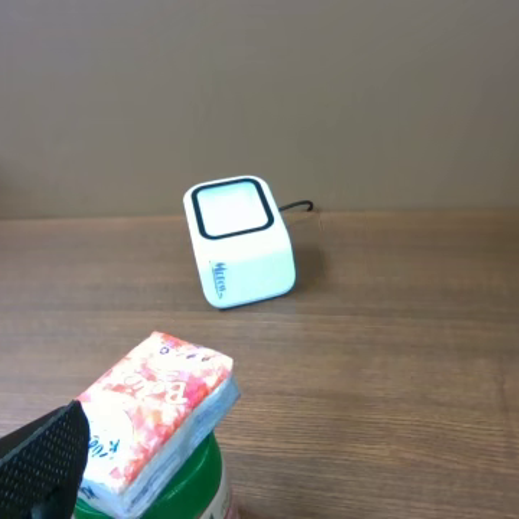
Which of the green-lidded jar at (195, 498) or the white cube scanner at (240, 238) is nearest the gripper's fingertips?
Answer: the green-lidded jar
